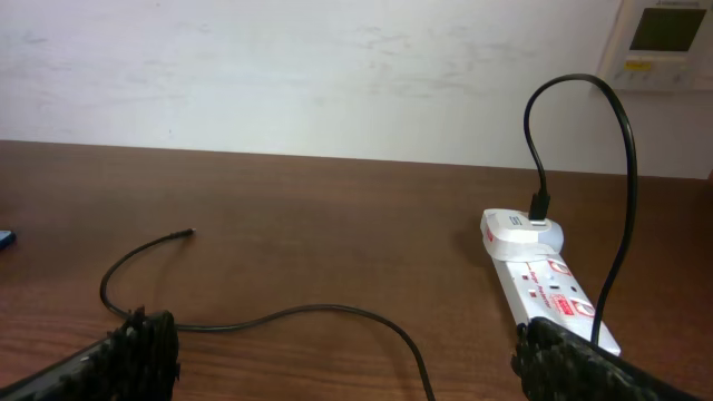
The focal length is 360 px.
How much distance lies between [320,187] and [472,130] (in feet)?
0.892

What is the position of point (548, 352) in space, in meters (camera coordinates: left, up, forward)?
(-0.045, -0.035, 0.083)

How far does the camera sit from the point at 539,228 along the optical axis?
34.6 centimetres

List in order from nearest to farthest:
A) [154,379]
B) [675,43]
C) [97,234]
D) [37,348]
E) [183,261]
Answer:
[154,379] < [37,348] < [183,261] < [97,234] < [675,43]

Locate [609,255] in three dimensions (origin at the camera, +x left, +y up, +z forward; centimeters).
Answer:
(-29.5, -6.5, 41.2)

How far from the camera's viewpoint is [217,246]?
1.323 ft

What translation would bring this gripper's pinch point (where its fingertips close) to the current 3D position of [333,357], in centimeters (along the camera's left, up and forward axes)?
(1.5, -8.9, 18.9)

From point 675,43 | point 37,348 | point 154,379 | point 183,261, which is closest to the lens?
point 154,379

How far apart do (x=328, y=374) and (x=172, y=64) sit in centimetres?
53.6

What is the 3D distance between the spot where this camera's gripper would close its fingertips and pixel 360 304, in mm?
247

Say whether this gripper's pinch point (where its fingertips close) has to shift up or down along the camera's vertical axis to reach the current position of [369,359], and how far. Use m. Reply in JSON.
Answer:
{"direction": "down", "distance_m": 0.091}

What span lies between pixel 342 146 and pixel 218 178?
0.209 meters

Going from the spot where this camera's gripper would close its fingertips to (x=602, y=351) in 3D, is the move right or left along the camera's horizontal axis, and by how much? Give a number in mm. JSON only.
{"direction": "right", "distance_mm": 50}

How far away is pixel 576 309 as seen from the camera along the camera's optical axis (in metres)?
0.300

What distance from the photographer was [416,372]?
274 millimetres

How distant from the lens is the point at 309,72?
22.41 inches

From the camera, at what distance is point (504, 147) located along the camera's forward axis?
607 mm

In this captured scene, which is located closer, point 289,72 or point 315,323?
point 315,323

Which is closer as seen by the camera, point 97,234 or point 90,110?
point 97,234

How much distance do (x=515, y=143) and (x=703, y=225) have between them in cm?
26.5

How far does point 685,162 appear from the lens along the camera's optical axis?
59.3cm

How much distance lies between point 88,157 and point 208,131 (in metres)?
0.203

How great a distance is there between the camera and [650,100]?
551 millimetres

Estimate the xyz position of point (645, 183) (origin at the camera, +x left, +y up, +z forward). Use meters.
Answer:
(-0.478, 0.026, 0.586)

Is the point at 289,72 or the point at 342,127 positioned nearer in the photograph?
the point at 289,72

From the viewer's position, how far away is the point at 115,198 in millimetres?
488

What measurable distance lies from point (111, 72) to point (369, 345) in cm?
60.0
